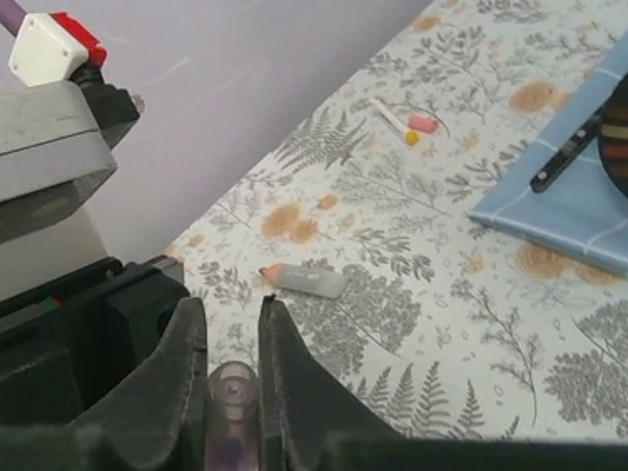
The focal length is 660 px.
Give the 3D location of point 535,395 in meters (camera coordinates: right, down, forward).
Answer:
(0.138, 0.101, 0.429)

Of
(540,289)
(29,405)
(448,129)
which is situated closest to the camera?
(29,405)

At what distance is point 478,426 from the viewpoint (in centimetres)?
43.5

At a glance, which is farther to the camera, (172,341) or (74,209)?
(74,209)

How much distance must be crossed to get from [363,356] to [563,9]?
1.330 ft

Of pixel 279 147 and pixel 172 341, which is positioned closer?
pixel 172 341

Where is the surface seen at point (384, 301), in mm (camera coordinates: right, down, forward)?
(56, 53, 542)

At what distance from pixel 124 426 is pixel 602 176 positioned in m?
0.496

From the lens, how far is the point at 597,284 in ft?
1.500

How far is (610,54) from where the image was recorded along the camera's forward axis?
0.578m

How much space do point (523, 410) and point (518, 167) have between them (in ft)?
0.686

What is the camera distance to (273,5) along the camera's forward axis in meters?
0.751

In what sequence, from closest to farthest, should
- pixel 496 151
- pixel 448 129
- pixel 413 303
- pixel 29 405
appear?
pixel 29 405 → pixel 413 303 → pixel 496 151 → pixel 448 129

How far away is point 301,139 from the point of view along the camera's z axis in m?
0.764

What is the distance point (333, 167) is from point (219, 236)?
0.480ft

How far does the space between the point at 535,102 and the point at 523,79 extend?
1.54 inches

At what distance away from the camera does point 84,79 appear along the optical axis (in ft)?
0.539

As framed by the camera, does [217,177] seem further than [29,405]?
Yes

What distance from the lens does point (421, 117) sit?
673 millimetres

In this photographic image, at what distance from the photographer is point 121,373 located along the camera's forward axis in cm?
18.1

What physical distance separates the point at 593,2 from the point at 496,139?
0.181 meters

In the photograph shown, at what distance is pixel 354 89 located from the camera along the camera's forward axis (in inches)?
30.42

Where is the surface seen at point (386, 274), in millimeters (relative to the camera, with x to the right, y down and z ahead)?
(59, 33, 560)
